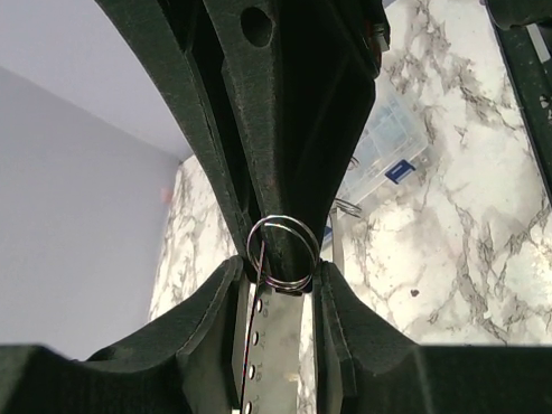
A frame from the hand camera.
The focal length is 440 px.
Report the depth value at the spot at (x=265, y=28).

11.1 cm

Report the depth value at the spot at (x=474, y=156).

43.8 cm

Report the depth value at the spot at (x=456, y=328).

38.0 cm

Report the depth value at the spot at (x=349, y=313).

9.4 cm

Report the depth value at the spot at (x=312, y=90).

14.0 cm

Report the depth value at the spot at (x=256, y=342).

13.2 cm

